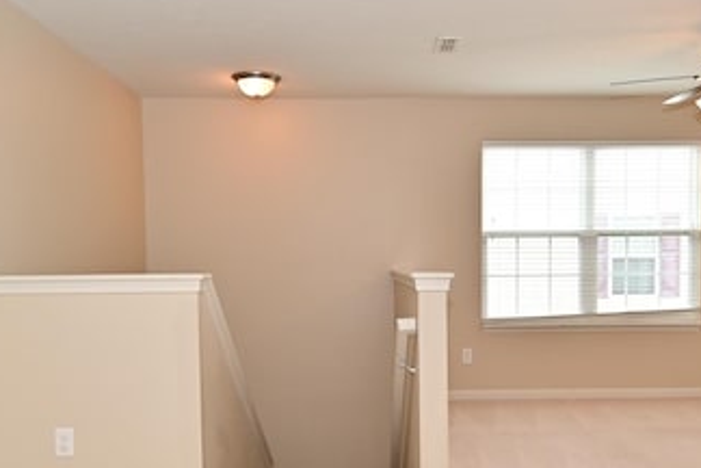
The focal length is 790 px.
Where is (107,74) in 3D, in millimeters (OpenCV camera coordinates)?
(-1663, -1076, 5668)

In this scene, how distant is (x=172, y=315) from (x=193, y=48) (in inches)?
86.4

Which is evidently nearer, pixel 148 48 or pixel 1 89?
pixel 1 89

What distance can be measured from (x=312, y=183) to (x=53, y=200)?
236 cm

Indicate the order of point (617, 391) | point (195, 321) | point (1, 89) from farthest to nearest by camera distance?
point (617, 391) → point (1, 89) → point (195, 321)

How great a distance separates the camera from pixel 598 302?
20.8ft

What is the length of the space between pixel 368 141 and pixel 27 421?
379cm

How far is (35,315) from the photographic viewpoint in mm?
3422

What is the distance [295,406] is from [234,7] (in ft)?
11.2

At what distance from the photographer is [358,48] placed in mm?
5035

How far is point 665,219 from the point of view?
6.37 m

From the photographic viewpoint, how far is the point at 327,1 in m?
4.15

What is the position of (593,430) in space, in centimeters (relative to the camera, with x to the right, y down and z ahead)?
(163, 131, 515)

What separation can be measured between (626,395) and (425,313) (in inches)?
142

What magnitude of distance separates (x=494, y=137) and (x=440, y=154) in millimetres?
460

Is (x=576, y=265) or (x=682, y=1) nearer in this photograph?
(x=682, y=1)

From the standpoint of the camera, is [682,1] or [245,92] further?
[245,92]

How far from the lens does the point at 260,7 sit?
4.25 metres

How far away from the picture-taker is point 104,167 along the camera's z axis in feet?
18.3

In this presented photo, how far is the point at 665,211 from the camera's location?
6.38 metres

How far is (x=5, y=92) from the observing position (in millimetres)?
4075

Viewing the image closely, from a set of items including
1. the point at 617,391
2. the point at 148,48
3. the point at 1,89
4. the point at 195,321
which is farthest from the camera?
the point at 617,391

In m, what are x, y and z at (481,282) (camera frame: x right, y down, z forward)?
(1.06, 0.40, 6.37)
